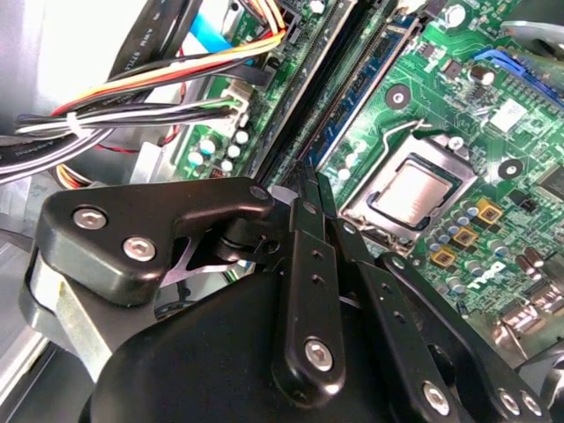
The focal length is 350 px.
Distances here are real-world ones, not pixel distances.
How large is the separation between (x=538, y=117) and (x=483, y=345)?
0.418 ft

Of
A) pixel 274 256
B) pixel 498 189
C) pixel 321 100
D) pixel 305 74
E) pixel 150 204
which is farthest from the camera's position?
pixel 498 189

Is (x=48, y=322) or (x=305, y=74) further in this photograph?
(x=305, y=74)

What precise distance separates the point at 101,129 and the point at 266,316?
0.333ft

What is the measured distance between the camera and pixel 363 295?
95mm

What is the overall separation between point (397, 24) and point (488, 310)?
0.202 meters

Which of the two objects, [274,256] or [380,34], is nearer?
[274,256]

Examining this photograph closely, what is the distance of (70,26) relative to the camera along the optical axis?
0.172 m

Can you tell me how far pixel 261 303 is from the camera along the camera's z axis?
0.081 meters

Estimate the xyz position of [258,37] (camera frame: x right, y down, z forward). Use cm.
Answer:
(-0.9, -6.7, 13.5)

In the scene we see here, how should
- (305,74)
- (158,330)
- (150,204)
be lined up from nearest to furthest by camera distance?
1. (158,330)
2. (150,204)
3. (305,74)

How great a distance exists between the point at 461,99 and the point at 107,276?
167 mm

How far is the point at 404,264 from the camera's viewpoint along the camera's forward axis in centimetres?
12.3

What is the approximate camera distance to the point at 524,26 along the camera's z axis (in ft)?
0.368

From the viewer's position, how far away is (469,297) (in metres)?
0.234

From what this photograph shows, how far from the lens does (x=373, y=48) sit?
0.488 feet

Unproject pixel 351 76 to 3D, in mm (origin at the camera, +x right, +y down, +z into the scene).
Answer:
(32, -60, 158)

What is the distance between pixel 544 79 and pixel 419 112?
0.049 m

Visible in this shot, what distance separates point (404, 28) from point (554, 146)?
4.19 inches

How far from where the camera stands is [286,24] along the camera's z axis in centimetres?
12.9

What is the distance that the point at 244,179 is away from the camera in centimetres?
12.1

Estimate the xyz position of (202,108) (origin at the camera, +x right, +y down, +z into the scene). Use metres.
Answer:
(-0.031, -0.039, 0.136)
